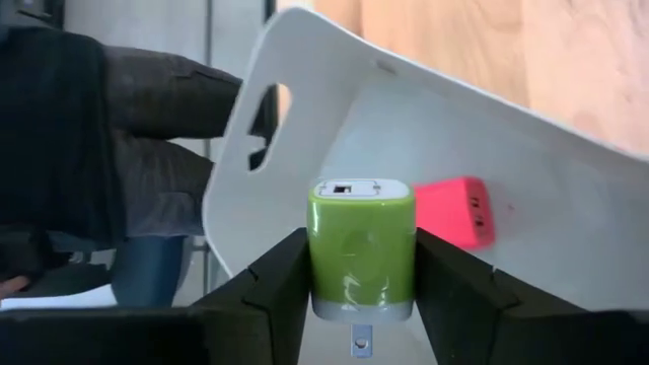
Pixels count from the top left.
Question: To grab the pink-red block located at (452, 212), should the gripper head left or right in the camera's view?
Answer: right

Question: The pink-red block located at (452, 212) gets reached by a sideways scan starting at the image centre if the scan goes which way, left or right?
Answer: right

Question: Suppose a laser rangefinder on the camera measures both. Which reflection returns later, the green plug located at (361, 249) or the pink-red block located at (452, 212)?
Answer: the pink-red block

